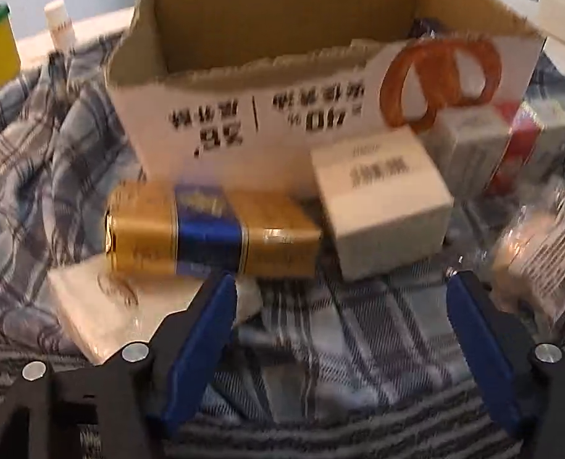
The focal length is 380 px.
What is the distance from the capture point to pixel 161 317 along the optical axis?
0.422 ft

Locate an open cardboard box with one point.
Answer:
(317, 56)

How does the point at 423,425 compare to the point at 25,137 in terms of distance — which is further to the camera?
the point at 25,137

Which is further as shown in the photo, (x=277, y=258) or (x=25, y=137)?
(x=25, y=137)

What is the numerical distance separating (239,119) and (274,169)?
36mm

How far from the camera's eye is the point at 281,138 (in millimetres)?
171

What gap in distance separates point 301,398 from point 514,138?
158 millimetres

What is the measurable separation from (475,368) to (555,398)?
0.028 m

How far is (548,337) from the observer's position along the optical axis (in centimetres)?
14.2

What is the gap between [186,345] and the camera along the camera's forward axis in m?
0.082

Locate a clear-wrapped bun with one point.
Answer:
(545, 247)

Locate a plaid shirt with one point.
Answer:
[2,160]

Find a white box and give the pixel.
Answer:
(382, 204)

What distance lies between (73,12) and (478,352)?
146.3 cm

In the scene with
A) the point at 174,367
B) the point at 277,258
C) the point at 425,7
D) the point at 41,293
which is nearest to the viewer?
the point at 174,367

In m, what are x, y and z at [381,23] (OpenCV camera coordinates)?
(0.072, -0.157, 0.252)

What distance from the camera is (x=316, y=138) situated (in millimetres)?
175

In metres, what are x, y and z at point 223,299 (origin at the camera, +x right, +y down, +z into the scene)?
(-0.016, 0.019, 0.103)

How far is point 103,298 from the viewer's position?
0.124m

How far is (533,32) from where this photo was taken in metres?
0.146

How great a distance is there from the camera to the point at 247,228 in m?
0.145
